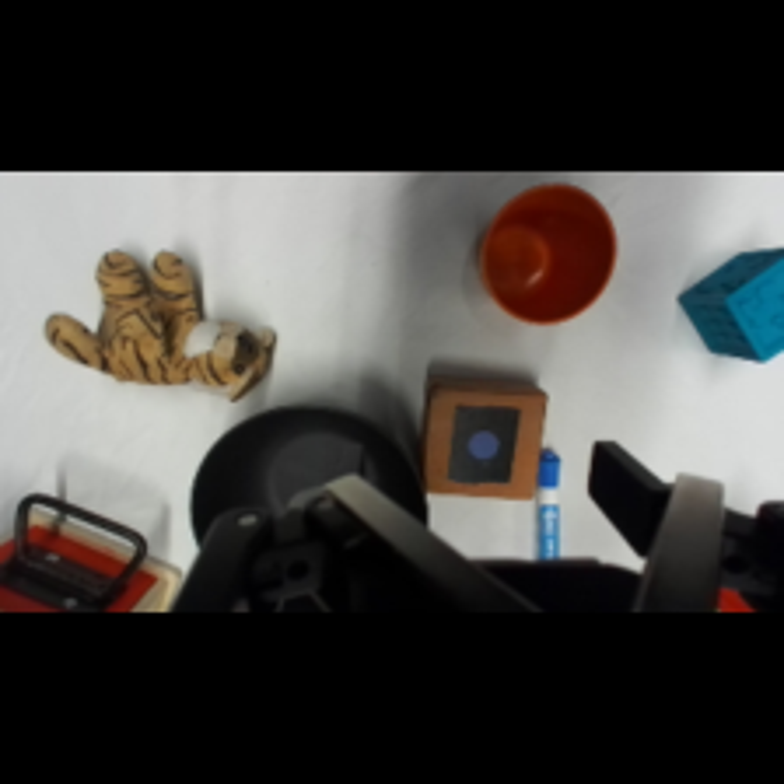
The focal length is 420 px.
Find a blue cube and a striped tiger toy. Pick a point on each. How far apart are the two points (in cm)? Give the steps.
Blue cube: pixel (743, 306), depth ≈ 28.1 cm
Striped tiger toy: pixel (159, 334), depth ≈ 28.9 cm
Offset across the image ≈ 39.3 cm
Depth offset = 28.9 - 28.1 = 0.8 cm
Distance = √(offset across the image² + depth offset²) = √(39.3² + 0.8²) = 39.3 cm
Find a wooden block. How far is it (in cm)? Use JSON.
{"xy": [484, 439], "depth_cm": 32.2}
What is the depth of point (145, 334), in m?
0.285
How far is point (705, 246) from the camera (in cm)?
32.3
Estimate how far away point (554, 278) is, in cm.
31.2
